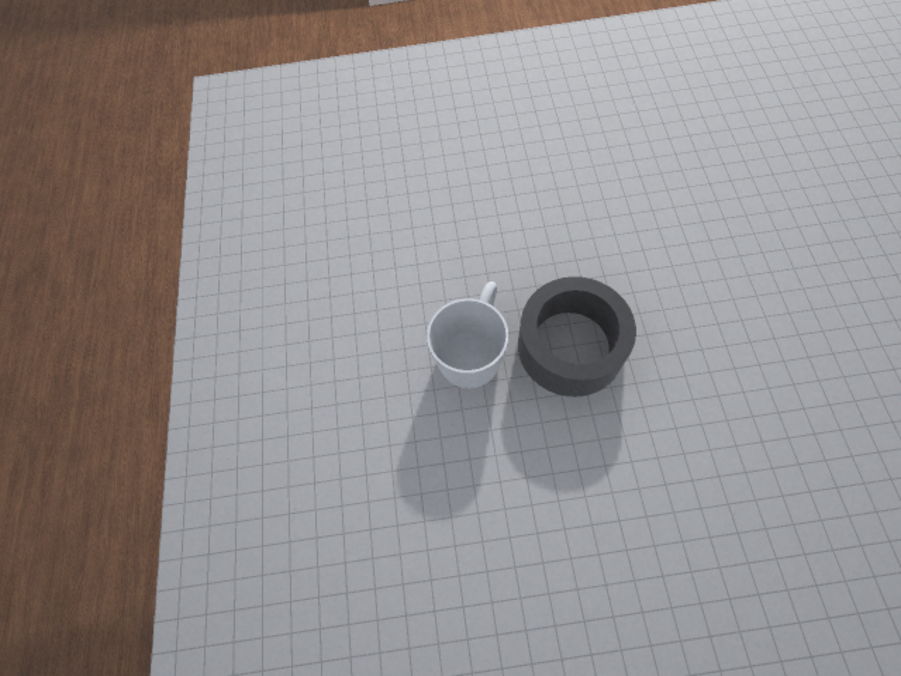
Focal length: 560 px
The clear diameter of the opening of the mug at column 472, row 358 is 2.7 inches.
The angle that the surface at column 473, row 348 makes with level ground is 0°.
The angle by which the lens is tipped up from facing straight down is 24°.
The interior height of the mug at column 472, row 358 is 2.2 inches.
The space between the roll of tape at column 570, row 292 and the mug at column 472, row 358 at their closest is 0.5 inches.
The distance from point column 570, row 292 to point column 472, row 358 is 4.6 inches.
